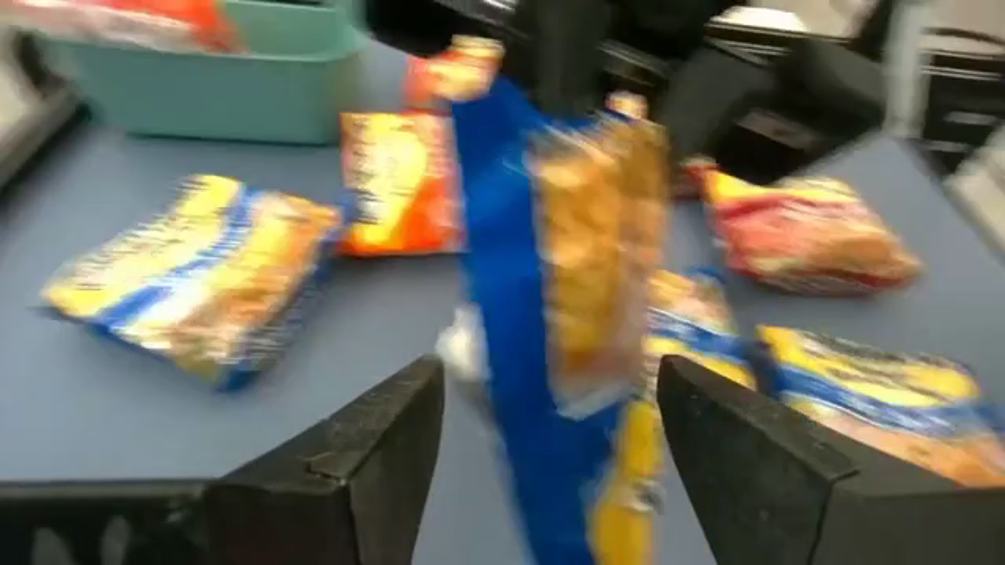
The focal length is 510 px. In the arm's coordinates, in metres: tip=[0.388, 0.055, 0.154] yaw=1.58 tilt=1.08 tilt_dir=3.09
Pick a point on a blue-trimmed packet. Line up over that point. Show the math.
Blue-trimmed packet: pixel (197, 287)
Where the gripper would land: (553, 375)
Error right in the image ≈ -0.157 m
Error up in the image ≈ 0.113 m
Image right, in the arm's axes = (cos(yaw), sin(yaw)) = (cos(1.58), sin(1.58)) = (-0.009, 1.000)
Image up, in the arm's axes = (-sin(yaw), cos(yaw)) = (-1.000, -0.009)
Move = error right × image right + error up × image up = -0.157 × (-0.009, 1.000) + 0.113 × (-1.000, -0.009) = (-0.112, -0.158) m
New position = tip + move = (0.388, 0.055) + (-0.112, -0.158) = (0.276, -0.103) m
Distance to move = √((-0.112)² + (-0.158)²) = 0.194 m
Lined up to begin with (within 0.02 m)? 0.194 ≥ 0.02, so no
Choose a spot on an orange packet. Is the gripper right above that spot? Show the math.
Orange packet: pixel (399, 167)
Where the gripper would land: (553, 375)
Error right in the image ≈ -0.068 m
Error up in the image ≈ 0.213 m
Image right, in the arm's axes = (cos(yaw), sin(yaw)) = (cos(1.58), sin(1.58)) = (-0.009, 1.000)
Image up, in the arm's axes = (-sin(yaw), cos(yaw)) = (-1.000, -0.009)
Move = error right × image right + error up × image up = -0.068 × (-0.009, 1.000) + 0.213 × (-1.000, -0.009) = (-0.212, -0.070) m
New position = tip + move = (0.388, 0.055) + (-0.212, -0.070) = (0.176, -0.015) m
Distance to move = √((-0.212)² + (-0.070)²) = 0.223 m
Lined up (within 0.02 m)? 0.223 ≥ 0.02, so no
